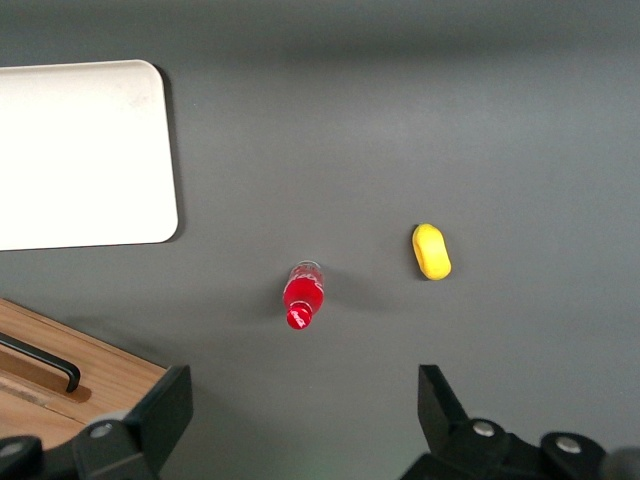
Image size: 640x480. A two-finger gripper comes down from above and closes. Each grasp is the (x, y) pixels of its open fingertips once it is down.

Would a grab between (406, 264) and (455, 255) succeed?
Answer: Yes

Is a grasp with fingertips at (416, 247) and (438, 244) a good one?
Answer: No

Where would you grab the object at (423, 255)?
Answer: [[408, 256], [448, 246]]

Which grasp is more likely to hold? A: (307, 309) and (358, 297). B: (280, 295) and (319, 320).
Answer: B

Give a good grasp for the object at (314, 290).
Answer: [[270, 291], [328, 323]]

